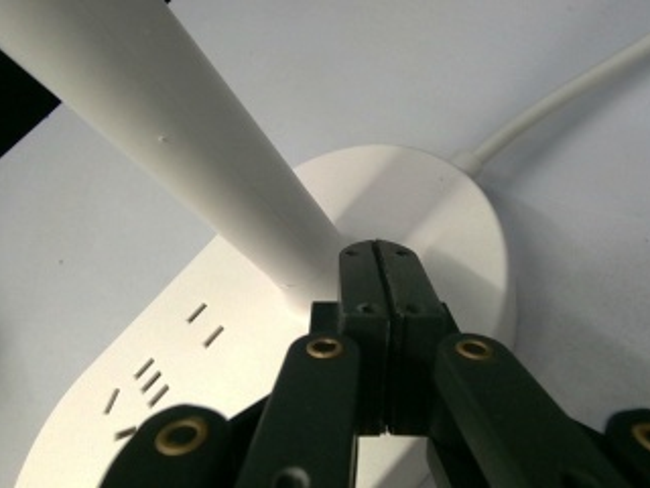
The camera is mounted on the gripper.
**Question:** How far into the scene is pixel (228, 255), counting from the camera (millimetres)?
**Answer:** Roughly 154mm.

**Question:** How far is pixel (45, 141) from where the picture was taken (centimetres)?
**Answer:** Roughly 34.9cm.

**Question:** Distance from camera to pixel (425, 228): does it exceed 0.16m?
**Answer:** No.

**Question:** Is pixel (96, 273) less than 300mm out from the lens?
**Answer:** Yes.

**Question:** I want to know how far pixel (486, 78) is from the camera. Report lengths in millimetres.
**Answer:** Roughly 187mm.

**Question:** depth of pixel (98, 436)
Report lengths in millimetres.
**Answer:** Roughly 137mm.

